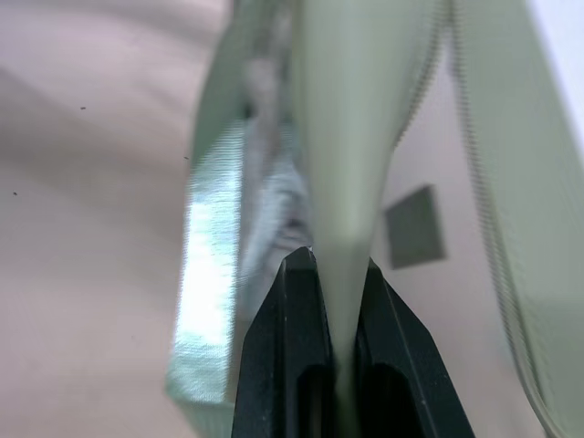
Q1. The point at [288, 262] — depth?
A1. 73 millimetres

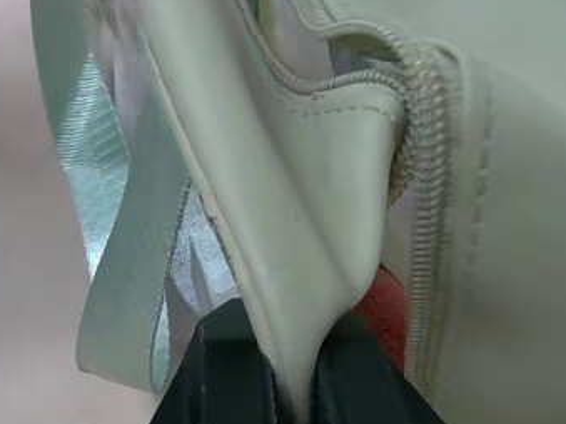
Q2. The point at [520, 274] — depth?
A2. 92 millimetres

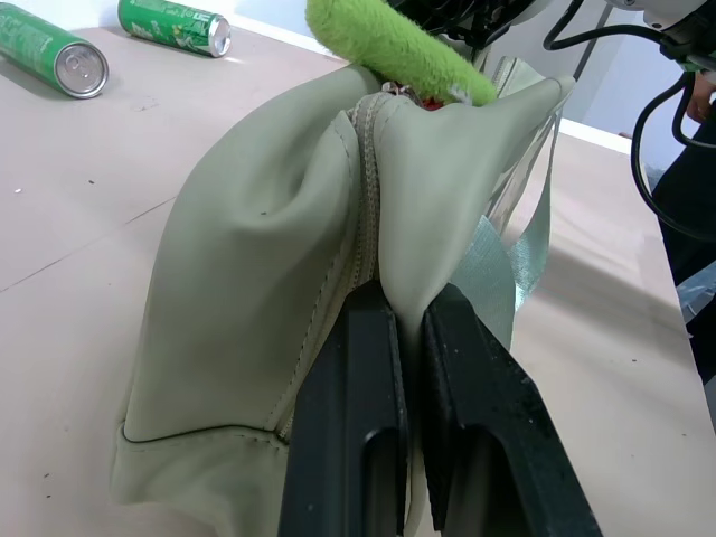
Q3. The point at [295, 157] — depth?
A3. 103 millimetres

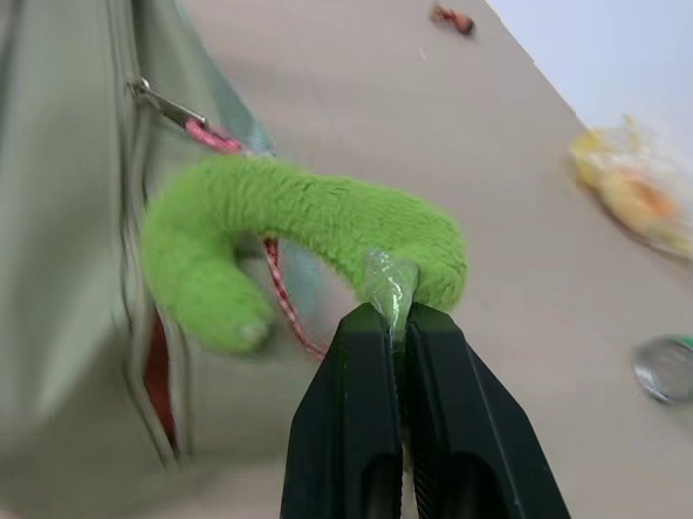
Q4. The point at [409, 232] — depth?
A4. 112 millimetres

